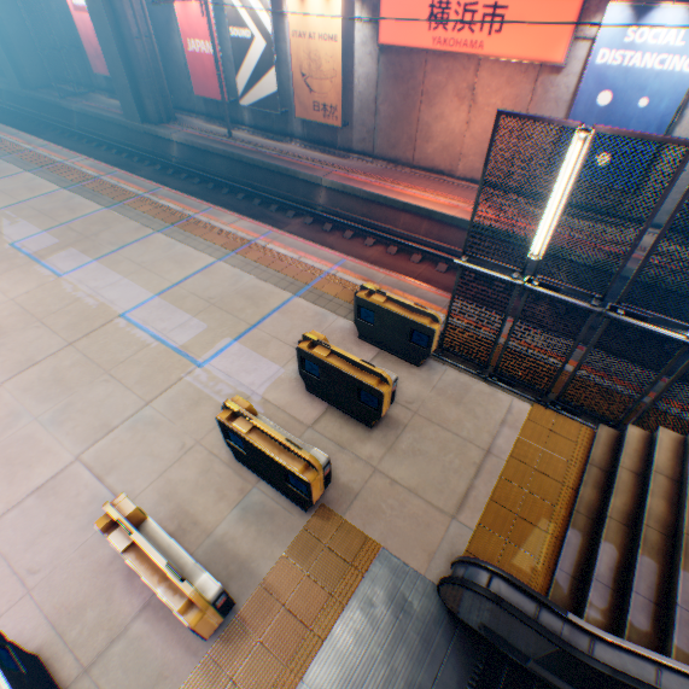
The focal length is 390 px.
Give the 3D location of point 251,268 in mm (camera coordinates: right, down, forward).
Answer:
(-2757, -2242, 11524)

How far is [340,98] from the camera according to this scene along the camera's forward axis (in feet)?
53.4

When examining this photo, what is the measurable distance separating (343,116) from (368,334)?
42.7 ft

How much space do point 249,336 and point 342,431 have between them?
3520mm

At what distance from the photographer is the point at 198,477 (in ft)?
22.0

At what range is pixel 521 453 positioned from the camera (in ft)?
23.2

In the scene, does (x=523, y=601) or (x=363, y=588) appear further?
(x=363, y=588)

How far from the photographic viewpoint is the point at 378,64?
50.4 feet

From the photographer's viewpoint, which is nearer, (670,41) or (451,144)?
(670,41)

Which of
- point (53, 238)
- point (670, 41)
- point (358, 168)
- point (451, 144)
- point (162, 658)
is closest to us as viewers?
point (162, 658)

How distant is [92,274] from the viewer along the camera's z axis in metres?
11.2

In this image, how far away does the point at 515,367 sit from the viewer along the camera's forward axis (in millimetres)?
8034

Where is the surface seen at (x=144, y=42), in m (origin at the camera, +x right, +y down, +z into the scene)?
(-9.84, -14.80, 19.34)

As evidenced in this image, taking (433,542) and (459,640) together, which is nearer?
(459,640)

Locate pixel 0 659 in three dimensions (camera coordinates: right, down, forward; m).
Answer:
(-3.74, 3.43, 4.11)

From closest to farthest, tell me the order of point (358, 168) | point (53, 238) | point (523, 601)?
1. point (523, 601)
2. point (53, 238)
3. point (358, 168)

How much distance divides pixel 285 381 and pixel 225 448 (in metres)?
1.88

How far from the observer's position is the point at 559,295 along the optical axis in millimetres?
6453

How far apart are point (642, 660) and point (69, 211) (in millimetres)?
18335

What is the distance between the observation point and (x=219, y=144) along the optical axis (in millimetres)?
19636

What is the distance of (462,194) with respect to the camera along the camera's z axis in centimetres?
1536

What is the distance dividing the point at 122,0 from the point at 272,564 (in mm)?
24748

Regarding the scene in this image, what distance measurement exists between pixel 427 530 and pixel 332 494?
164 centimetres
